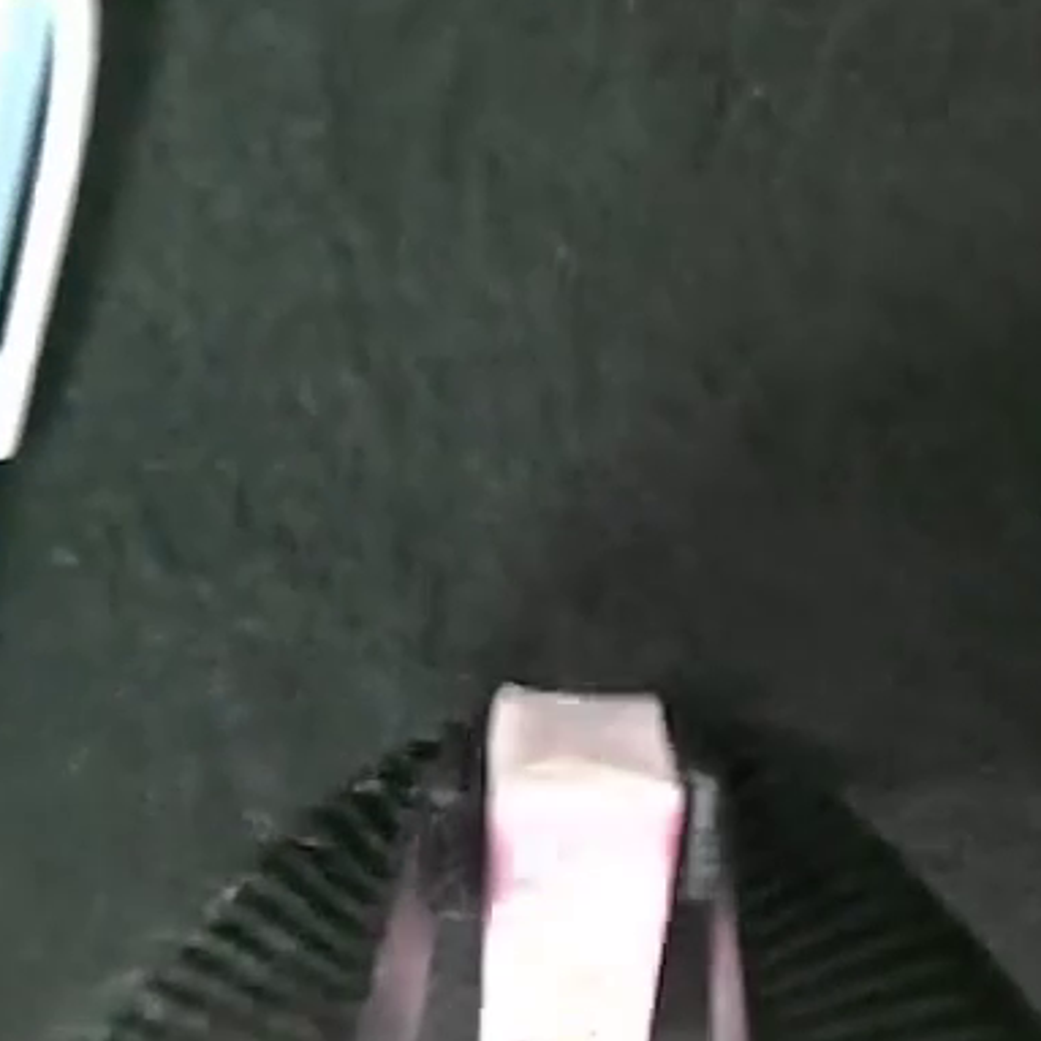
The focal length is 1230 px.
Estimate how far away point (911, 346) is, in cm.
9.7
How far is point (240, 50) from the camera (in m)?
0.090
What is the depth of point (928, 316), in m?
0.096
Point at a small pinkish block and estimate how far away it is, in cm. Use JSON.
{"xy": [585, 795], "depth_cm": 11.5}
